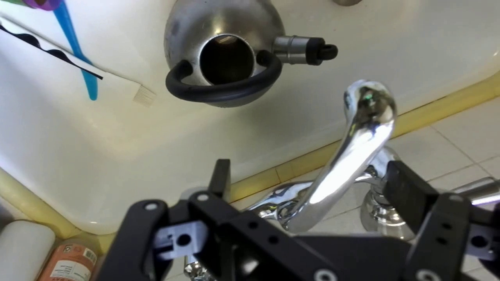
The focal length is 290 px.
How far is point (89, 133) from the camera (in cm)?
54.6
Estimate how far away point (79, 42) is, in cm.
46.5
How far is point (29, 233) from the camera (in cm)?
42.0
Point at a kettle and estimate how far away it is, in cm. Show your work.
Pixel: (229, 48)
Opposite edges: (165, 53), (336, 53)
Apparent span = 336 - 165 = 171 px
Physical span ≈ 23.7 cm
Distance from the camera = focal length * physical span / apparent span = 290 * 23.7 / 171 = 40.2 cm
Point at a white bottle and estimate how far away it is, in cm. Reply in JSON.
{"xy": [26, 237], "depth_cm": 41.5}
